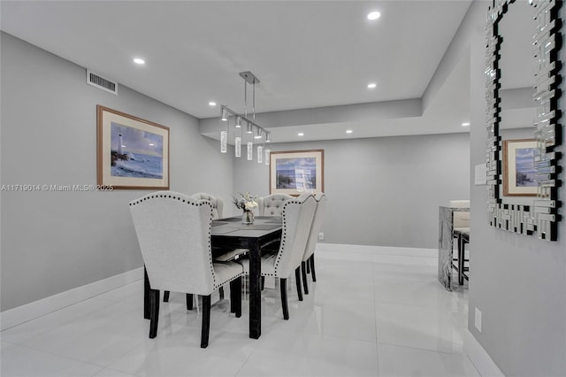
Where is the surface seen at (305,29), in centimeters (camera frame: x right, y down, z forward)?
(18, -128, 219)

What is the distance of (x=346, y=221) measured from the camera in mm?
5148

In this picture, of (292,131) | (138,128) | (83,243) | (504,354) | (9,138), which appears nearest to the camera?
(504,354)

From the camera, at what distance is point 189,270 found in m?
1.97

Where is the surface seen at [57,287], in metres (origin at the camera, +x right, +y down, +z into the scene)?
(-2.19, 0.96, 2.63)

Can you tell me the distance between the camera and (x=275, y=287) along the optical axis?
328 centimetres

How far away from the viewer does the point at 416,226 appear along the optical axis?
479 cm

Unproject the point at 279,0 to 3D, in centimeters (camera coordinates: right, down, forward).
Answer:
(-3, -129, 186)

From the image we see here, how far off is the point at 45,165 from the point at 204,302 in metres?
2.04

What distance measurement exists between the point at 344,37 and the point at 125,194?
3.01 meters

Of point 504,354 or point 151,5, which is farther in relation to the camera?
point 151,5

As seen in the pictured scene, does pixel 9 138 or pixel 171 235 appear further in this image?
pixel 9 138

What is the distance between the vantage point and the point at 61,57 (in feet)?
8.77

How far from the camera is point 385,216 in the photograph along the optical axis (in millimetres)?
4949

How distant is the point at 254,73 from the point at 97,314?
2.86 m

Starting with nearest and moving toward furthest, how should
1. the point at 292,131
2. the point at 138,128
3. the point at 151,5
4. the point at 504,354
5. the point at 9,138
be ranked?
the point at 504,354, the point at 151,5, the point at 9,138, the point at 138,128, the point at 292,131

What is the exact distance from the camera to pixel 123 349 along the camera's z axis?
1960 mm

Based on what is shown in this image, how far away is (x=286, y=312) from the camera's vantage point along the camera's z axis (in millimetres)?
2432

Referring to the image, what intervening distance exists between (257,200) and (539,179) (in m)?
3.50

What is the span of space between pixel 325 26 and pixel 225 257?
2369 millimetres

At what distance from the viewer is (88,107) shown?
2947mm

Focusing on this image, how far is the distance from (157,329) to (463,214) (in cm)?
377
